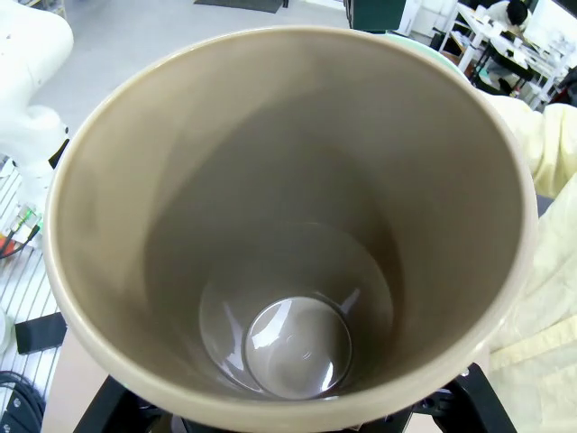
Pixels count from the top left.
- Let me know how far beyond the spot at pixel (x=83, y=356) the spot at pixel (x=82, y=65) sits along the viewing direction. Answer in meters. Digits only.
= 1.68
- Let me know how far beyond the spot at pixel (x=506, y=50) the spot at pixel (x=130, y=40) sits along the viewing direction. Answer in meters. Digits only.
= 0.49
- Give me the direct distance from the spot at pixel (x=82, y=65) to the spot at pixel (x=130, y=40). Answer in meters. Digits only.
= 0.50
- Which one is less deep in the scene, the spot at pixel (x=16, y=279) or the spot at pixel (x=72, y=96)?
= spot at pixel (x=16, y=279)
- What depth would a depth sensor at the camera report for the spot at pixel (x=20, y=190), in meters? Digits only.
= 0.49
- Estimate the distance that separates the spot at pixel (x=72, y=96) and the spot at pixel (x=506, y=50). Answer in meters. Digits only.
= 3.16
